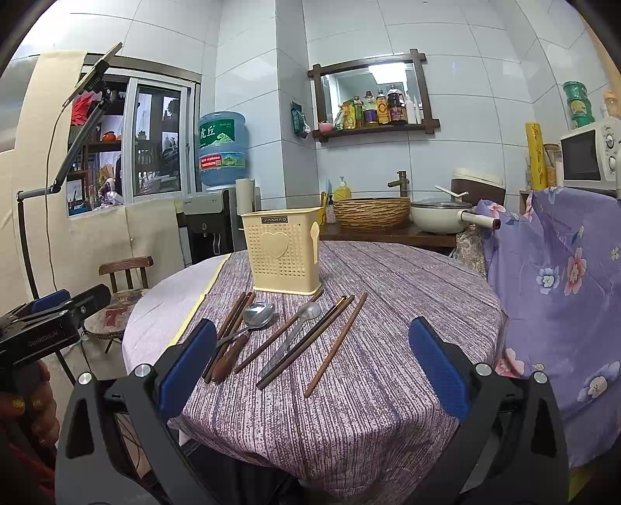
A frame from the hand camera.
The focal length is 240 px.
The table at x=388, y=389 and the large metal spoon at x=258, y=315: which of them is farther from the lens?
The large metal spoon

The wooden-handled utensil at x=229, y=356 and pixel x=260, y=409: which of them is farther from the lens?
The wooden-handled utensil at x=229, y=356

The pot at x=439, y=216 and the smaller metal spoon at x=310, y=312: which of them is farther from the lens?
The pot

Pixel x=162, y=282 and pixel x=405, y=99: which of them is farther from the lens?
Pixel x=405, y=99

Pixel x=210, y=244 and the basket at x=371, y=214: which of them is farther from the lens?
Pixel x=210, y=244

